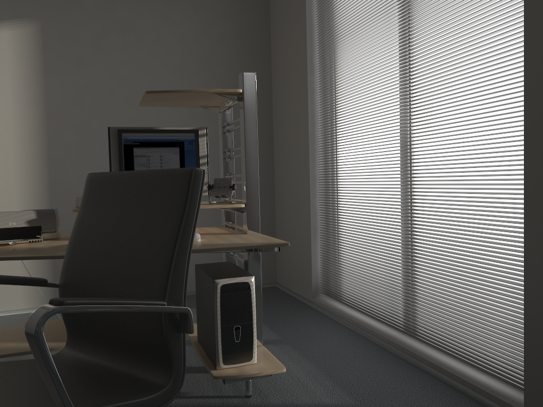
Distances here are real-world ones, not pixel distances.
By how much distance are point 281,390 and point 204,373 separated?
46 cm

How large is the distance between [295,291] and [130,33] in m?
2.62

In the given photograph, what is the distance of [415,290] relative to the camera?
8.69 feet

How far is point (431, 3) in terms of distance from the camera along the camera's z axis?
8.01 feet

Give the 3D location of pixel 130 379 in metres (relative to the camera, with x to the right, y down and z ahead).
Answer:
(-0.37, 0.46, 1.23)

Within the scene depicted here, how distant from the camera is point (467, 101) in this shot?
7.74ft

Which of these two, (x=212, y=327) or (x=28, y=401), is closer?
(x=28, y=401)

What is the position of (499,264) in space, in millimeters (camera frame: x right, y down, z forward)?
(1007, 270, 2075)

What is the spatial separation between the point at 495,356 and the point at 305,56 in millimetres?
2550

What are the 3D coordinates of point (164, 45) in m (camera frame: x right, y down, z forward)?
(-0.93, -1.37, 4.08)

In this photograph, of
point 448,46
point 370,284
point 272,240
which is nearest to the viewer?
point 272,240

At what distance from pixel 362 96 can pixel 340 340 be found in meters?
1.58

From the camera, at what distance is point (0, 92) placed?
3663 mm

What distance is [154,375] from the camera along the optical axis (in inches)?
47.9

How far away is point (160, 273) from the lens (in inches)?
47.0

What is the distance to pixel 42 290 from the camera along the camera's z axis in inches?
150

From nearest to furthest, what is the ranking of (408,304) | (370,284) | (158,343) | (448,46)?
(158,343), (448,46), (408,304), (370,284)

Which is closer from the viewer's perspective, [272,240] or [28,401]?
[28,401]

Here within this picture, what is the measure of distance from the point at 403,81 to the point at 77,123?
104 inches

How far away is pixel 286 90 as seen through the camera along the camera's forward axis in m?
4.10

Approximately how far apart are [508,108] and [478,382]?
4.07 ft

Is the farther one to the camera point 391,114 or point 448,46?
point 391,114

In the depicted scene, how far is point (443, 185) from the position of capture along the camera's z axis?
255cm
